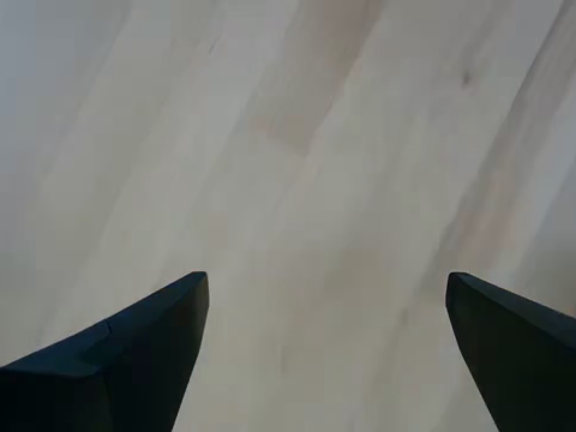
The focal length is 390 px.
In the actual world, the surface at (555,343) is how far from the surface at (51,189) in cm? Roughly is fine. Number only.
26
Give me the depth of the surface at (33,328). I need it in cm. Roughly is fine. Number only.
24
How much distance lies between the surface at (292,349) and the surface at (23,95), point to point in cm? Roughly is fine. Number only.
23
Looking at this photo, is the surface at (292,349) farther from the camera than the surface at (555,343)? (Y/N)
Y
Let me know the depth of the surface at (23,95). I need it in cm. Roughly is fine. Number only.
24
